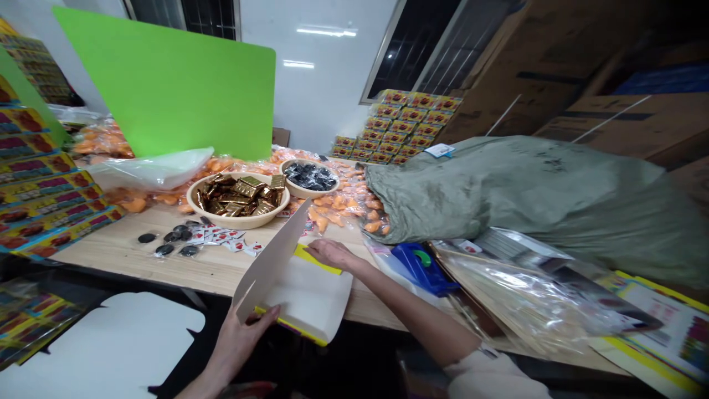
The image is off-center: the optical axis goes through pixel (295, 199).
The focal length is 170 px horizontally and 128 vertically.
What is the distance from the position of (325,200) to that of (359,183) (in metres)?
0.330

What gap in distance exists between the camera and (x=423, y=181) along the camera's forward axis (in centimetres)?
70.7

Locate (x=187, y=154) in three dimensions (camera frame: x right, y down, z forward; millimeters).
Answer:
(-415, -230, 665)

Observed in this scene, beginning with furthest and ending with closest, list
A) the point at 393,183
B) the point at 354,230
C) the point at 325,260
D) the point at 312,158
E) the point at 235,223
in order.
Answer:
the point at 312,158 → the point at 393,183 → the point at 354,230 → the point at 235,223 → the point at 325,260

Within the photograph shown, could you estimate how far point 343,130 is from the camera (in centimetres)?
189.5

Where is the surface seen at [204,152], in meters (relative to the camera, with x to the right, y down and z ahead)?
(-0.352, -0.243, 0.672)

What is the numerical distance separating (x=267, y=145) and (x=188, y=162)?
1.263 ft

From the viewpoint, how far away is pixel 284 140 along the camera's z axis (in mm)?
2017

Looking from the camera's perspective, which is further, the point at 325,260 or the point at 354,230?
the point at 354,230

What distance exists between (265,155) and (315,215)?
522 millimetres

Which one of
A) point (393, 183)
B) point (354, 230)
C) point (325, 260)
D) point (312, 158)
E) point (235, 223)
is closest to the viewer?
point (325, 260)

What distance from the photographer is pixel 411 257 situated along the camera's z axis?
1.443 ft

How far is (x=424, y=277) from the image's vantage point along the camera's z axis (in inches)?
16.25

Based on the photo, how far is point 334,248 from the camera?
1.204ft

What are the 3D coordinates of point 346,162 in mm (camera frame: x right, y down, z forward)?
(337, -315, 1133)

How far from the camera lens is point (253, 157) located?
2.853 feet

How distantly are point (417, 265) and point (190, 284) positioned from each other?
52.5cm

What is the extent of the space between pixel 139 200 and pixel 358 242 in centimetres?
70.0

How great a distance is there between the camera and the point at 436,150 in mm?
837

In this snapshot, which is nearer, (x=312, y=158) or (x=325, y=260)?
(x=325, y=260)

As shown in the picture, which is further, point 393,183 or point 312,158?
point 312,158

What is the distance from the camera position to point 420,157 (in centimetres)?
87.7

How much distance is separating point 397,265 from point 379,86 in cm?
219.0
